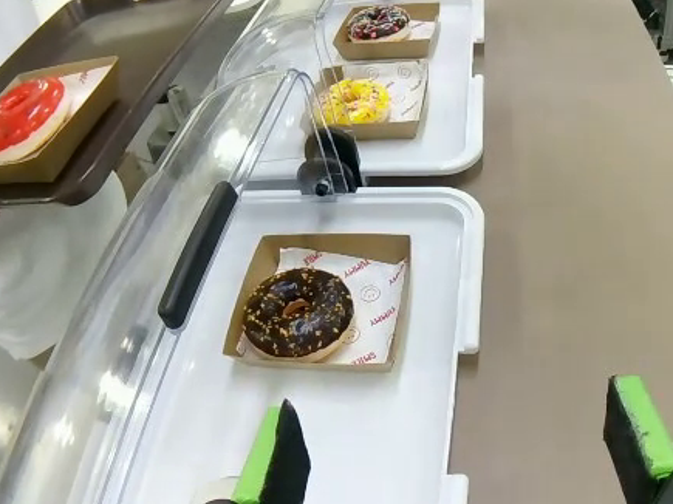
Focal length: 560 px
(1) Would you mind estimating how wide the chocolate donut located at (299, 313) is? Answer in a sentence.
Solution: The real-world width of the chocolate donut located at (299, 313) is close to 0.091 m.
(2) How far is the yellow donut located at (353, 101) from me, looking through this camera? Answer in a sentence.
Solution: The picture puts the yellow donut located at (353, 101) at a depth of 0.655 m.
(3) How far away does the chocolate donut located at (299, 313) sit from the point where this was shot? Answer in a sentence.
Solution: The camera is separated from the chocolate donut located at (299, 313) by 0.451 m.
